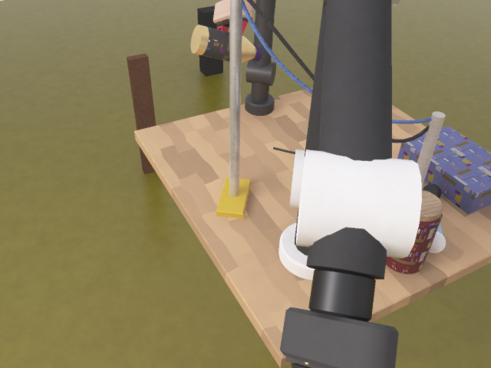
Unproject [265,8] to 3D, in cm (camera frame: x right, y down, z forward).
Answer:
(5.0, -42.9, 115.7)

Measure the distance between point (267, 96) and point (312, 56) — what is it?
95.37 inches

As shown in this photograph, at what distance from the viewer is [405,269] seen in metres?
0.86

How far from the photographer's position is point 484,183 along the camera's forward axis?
3.291 ft

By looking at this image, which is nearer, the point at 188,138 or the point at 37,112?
the point at 188,138

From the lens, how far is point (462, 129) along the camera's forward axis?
9.189 feet

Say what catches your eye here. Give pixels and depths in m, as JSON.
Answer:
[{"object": "bottle", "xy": [220, 44], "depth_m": 0.897}]

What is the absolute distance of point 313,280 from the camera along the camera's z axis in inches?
18.03

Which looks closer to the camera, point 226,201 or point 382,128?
point 382,128

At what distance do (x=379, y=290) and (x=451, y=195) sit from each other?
0.33 meters

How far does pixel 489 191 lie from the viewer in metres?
1.00

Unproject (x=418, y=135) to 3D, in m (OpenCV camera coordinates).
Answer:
(0.318, -0.090, 0.868)

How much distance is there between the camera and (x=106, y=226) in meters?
2.09

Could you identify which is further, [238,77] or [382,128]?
[238,77]

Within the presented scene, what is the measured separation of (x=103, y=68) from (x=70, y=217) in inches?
60.97

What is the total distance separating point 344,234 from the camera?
43.5 centimetres

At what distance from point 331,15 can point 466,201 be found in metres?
0.64

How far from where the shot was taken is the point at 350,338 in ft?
1.36
